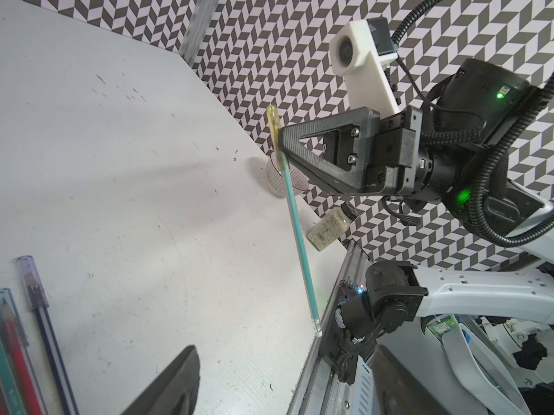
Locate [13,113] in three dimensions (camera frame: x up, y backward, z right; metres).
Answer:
(0.103, -0.282, -0.312)

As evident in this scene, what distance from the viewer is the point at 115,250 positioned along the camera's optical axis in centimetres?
25.6

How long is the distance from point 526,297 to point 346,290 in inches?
10.53

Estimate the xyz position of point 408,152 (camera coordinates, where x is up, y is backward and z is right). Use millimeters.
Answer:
(39, -183, 101)

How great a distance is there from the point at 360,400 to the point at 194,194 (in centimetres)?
39.8

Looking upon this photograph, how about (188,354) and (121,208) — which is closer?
(188,354)

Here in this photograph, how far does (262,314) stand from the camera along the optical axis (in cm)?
32.8

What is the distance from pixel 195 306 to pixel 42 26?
0.51 metres

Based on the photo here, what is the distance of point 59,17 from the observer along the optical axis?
454 millimetres

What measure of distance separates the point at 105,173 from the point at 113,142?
0.07m

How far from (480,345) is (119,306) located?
861 mm

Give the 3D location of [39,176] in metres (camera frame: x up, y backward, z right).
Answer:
(0.030, -0.256, -0.260)

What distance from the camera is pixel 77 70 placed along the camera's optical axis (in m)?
0.40

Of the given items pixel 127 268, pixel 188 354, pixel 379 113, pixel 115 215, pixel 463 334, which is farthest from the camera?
pixel 463 334

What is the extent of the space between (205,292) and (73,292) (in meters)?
0.13

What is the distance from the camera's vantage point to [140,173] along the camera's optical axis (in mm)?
346

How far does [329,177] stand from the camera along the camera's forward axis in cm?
19.8

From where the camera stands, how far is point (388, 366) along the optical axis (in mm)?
76

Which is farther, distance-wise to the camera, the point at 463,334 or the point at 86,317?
the point at 463,334

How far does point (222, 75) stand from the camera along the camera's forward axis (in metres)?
0.72

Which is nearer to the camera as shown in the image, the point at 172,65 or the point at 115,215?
the point at 115,215

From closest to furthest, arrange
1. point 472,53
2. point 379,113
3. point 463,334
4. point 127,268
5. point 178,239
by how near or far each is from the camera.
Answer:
1. point 379,113
2. point 127,268
3. point 178,239
4. point 472,53
5. point 463,334

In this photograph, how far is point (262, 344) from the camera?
29.9 cm
